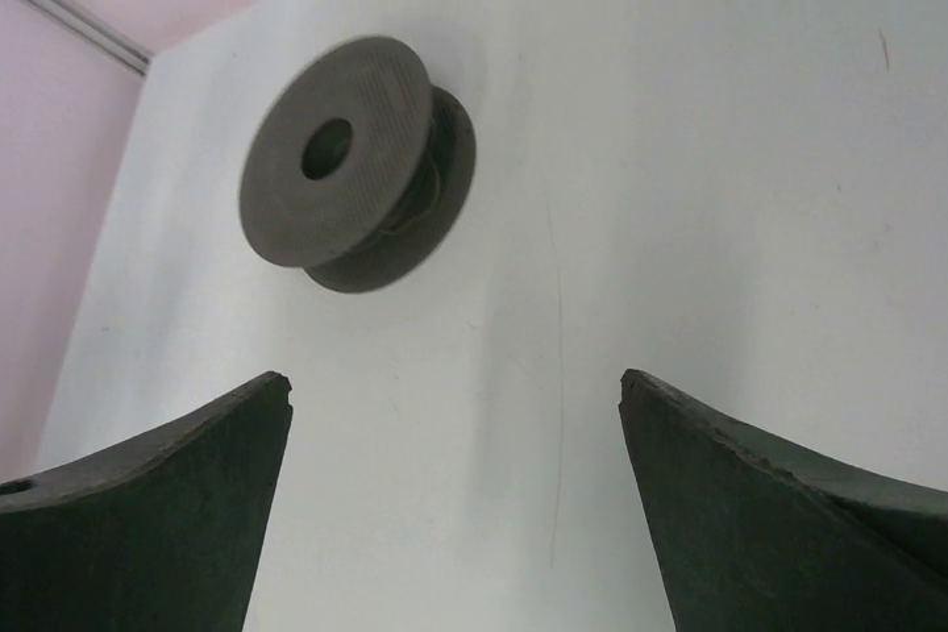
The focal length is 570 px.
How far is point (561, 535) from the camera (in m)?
0.329
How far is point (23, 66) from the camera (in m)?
0.750
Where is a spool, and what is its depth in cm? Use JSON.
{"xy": [360, 161], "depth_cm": 41.5}
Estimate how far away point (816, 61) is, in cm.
32.9
